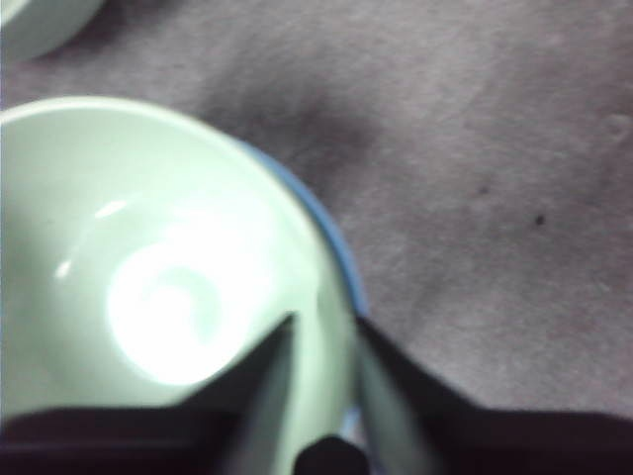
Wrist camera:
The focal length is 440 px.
How big is the sideways gap from the hand to the pale green bowl at 169,268, and which way?
A) 0.06 metres left B) 0.06 metres right
-> A
I need to point straight at the blue bowl at 341,257. How much left/right, how much up/down in meters? No need to be exact.
-> 0.01 metres right and 0.02 metres up
